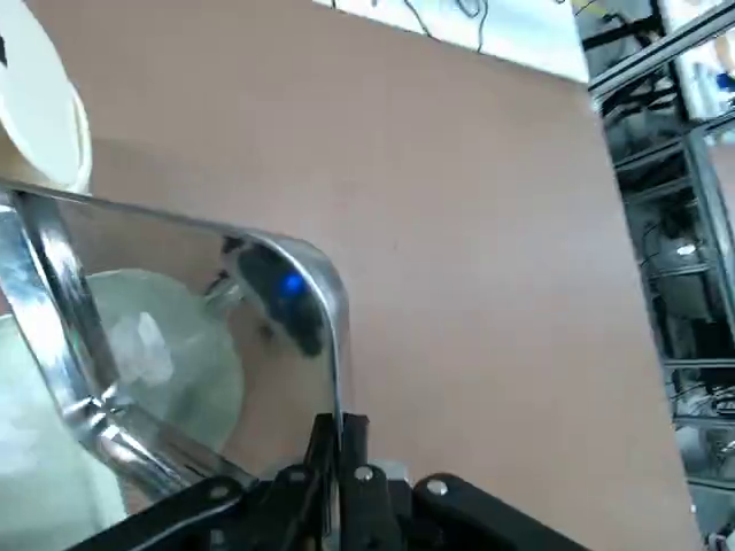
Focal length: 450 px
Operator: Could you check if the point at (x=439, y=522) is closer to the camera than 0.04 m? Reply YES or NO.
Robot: NO
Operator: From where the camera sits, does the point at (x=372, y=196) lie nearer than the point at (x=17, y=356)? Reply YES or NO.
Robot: NO
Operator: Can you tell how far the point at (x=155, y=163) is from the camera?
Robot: 0.490 m
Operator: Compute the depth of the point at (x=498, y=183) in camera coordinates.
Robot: 0.809 m
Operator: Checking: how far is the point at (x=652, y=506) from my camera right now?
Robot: 0.876 m
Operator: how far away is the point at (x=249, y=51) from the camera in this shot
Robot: 0.581 m
